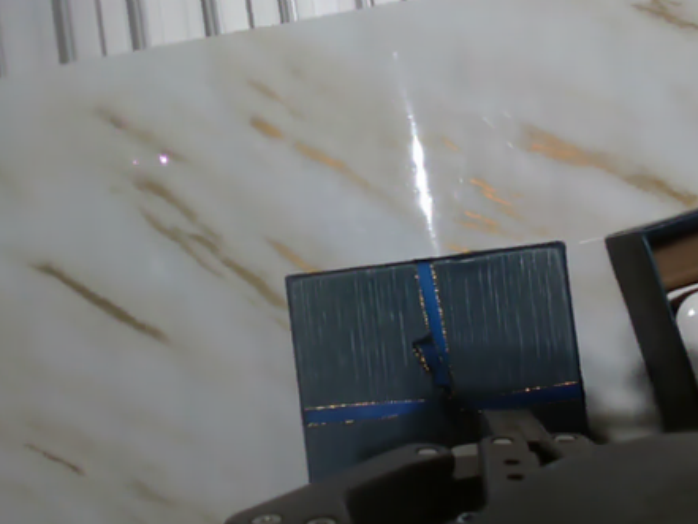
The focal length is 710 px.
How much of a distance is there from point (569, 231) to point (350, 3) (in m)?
0.183

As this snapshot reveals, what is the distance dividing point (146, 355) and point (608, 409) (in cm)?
26.9

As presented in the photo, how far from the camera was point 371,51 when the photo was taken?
0.416 meters

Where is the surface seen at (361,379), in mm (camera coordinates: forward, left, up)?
(380, -7, -62)

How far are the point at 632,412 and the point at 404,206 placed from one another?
174mm

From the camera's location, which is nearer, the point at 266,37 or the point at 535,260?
the point at 535,260

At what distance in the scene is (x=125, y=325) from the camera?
1.413 ft

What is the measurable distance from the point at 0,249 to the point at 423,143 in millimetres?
259

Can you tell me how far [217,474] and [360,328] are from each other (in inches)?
5.04

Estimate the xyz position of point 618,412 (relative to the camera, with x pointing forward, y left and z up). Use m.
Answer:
(0.397, -0.152, -0.085)

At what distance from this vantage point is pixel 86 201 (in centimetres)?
43.5

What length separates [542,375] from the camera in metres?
0.367

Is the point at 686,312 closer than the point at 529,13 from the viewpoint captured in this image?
Yes

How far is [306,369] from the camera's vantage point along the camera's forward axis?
38.3cm

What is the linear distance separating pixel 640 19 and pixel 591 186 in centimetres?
9.7

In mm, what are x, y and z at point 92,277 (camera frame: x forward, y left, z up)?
(434, 152, -9)

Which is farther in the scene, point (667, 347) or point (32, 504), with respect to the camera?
point (32, 504)

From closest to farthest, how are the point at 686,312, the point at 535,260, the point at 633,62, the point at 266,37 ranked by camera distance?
the point at 686,312, the point at 535,260, the point at 633,62, the point at 266,37

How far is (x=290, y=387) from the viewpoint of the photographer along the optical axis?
0.419 metres

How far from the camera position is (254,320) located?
0.422m

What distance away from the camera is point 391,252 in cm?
41.3

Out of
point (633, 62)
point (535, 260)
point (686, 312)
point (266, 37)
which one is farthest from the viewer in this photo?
point (266, 37)

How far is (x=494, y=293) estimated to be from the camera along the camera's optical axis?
0.372 meters
